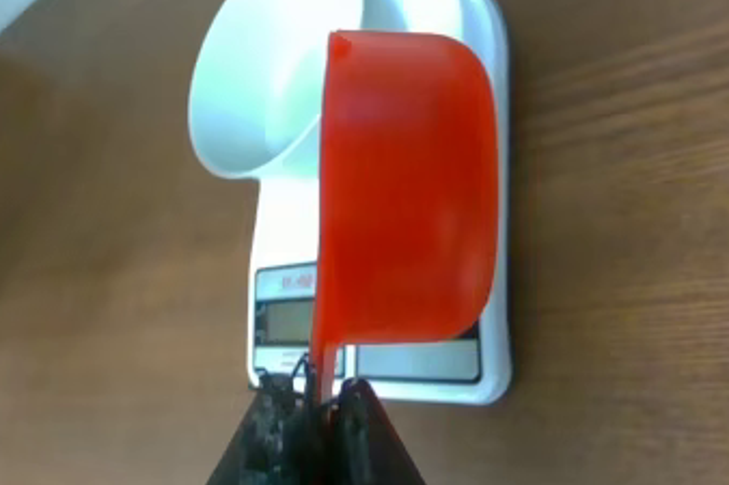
physical length of the scoop seen at <408, 117>:
4.8 cm
estimated width of the scoop seen at <408, 117>:
2.6 cm
the scoop seen at <408, 117> camera distance:
10.2 cm
